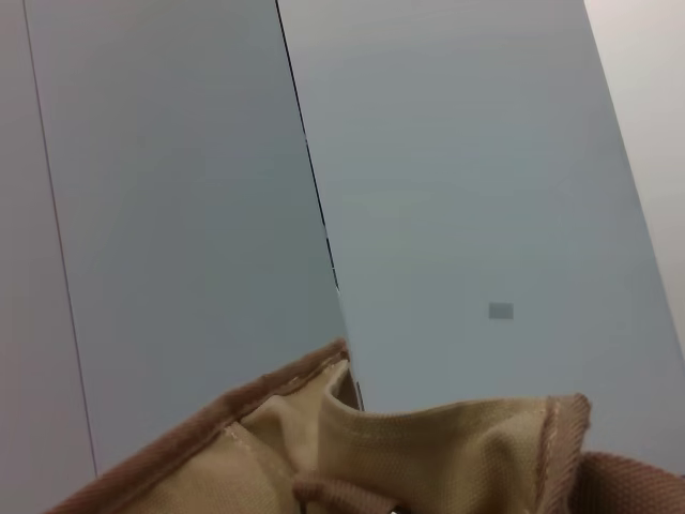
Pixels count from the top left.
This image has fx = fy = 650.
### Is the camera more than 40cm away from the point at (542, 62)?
Yep.

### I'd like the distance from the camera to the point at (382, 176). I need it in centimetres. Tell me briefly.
86.5cm.

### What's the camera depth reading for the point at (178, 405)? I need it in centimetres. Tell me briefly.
That's 58.3cm.

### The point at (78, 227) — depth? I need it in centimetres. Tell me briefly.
It's roughly 52.4cm from the lens.

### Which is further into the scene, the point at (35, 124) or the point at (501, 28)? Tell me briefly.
Looks like the point at (501, 28).

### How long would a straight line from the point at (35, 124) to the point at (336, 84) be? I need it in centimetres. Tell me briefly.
Roughly 44.6cm.

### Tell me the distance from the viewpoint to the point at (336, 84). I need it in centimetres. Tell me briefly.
Looks like 86.4cm.

